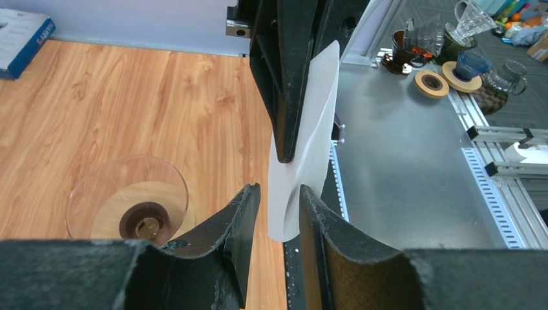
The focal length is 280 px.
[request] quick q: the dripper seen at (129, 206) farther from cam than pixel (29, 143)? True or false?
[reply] false
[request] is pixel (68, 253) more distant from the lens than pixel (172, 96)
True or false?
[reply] false
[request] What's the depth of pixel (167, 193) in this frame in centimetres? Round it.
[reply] 37 centimeters
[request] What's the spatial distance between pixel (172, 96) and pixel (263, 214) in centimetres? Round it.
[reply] 35 centimeters
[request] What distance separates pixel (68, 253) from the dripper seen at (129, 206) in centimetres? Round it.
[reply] 36 centimeters
